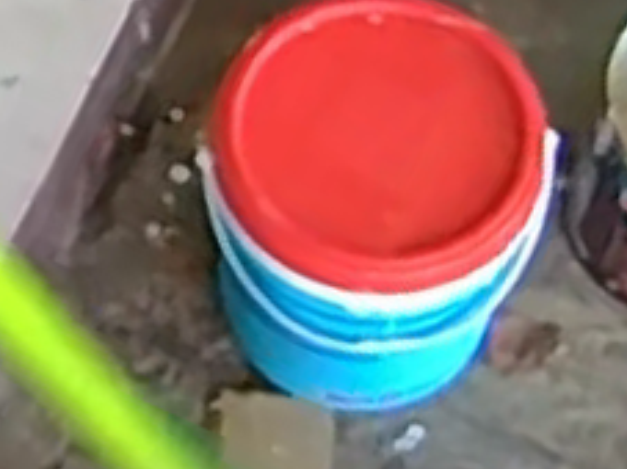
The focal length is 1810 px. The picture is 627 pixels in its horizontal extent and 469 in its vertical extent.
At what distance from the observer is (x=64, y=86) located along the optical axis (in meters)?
1.081

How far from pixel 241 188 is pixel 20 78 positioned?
20.4 cm

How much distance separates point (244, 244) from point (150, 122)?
0.818 ft

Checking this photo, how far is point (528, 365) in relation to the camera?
112.4 centimetres

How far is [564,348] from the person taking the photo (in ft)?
3.707

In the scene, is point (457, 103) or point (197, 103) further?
point (197, 103)

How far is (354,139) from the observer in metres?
0.957

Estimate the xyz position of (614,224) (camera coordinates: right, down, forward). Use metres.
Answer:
(0.190, -0.006, 1.155)

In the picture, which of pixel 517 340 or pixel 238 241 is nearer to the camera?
pixel 238 241

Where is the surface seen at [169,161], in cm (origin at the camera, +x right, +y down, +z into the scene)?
(-9.3, -4.8, 117.2)

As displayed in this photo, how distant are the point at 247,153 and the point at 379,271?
0.094m

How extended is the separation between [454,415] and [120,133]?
28.0 centimetres

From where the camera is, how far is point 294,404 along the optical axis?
1096 millimetres

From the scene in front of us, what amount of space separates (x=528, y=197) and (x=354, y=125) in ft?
0.324

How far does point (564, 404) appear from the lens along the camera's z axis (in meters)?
1.117

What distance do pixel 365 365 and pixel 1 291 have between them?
40.8 centimetres

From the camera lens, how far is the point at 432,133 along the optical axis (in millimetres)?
955

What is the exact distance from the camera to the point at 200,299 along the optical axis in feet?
3.711

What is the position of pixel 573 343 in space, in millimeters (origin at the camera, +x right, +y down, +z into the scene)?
(160, 67, 1131)

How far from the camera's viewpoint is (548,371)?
1.123m
